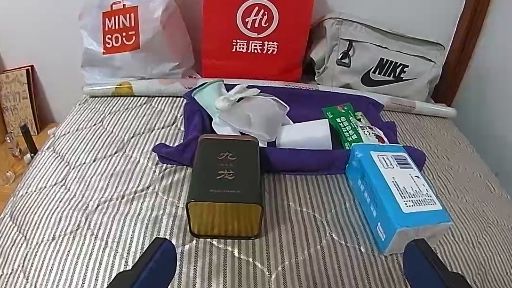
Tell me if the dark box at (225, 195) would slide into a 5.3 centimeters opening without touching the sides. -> Nope
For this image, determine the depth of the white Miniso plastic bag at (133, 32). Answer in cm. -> Around 45.1 centimeters
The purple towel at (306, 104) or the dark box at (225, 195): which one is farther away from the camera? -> The purple towel
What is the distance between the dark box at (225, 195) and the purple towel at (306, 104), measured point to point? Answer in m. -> Around 0.334 meters
